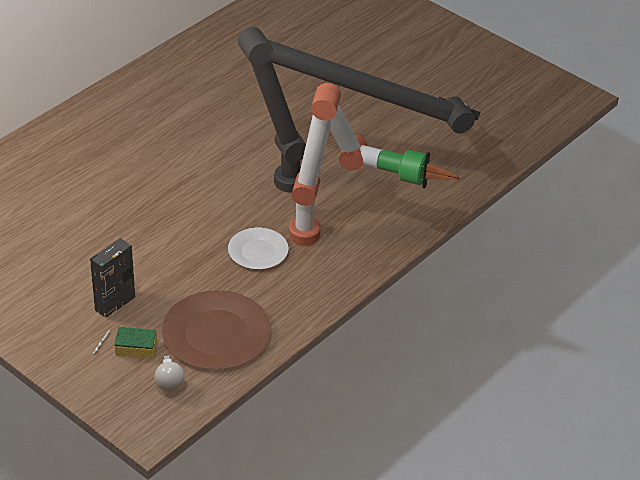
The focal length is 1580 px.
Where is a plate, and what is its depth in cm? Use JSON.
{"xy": [258, 248], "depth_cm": 384.0}
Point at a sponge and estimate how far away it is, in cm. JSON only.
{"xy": [135, 342], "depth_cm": 355.3}
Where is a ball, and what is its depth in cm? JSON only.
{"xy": [169, 376], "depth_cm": 345.5}
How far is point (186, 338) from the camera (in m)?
3.614
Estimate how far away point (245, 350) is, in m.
3.584
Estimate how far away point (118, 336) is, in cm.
356.5
